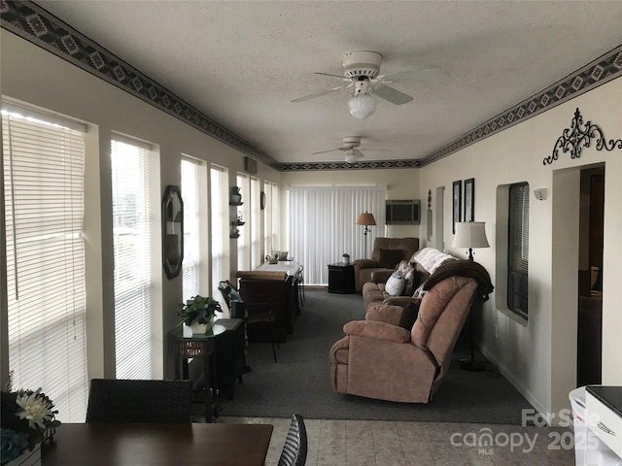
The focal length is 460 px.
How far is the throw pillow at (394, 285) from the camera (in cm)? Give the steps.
Edge pixels: (394, 271), (394, 296)
Actual size ≈ 31.9 cm
Apparent size = 296 − 271 = 25 px
Distance = focal length × actual size / apparent size = 460 × 31.9 / 25 = 587.0 cm
